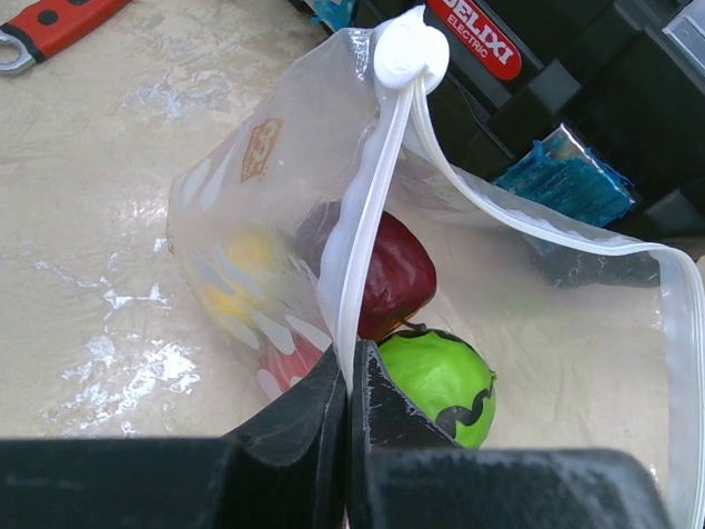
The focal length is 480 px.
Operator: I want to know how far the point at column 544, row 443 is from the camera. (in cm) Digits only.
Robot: 38.1
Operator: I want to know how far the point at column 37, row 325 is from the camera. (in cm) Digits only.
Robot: 33.0
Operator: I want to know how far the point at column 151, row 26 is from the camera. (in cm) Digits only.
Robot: 40.1
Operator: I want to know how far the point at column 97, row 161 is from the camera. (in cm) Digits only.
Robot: 36.5
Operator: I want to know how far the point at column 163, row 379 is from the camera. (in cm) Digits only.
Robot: 33.7
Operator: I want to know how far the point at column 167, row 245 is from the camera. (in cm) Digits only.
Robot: 36.0
